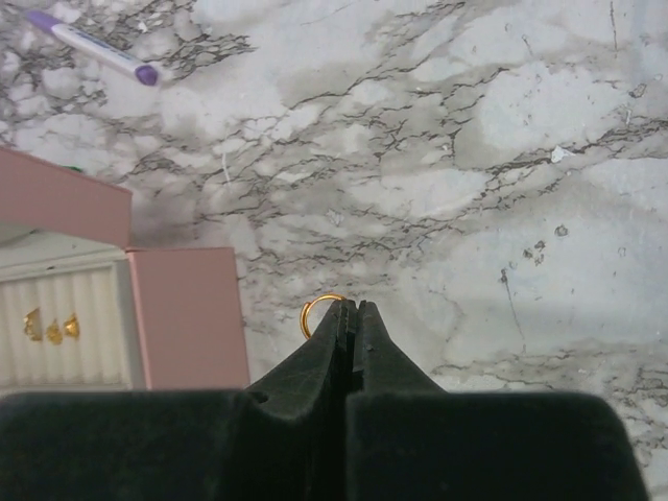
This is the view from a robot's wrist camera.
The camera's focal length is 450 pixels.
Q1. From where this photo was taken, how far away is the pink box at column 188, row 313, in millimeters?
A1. About 246 mm.

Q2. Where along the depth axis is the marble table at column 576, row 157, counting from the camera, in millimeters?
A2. About 208 mm.

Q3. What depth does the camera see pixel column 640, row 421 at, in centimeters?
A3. About 19.9 cm.

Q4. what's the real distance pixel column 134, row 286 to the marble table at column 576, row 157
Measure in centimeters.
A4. About 21.8 cm.

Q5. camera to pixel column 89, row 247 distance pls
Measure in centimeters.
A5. About 22.4 cm.

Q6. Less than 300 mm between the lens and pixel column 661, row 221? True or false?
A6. True.

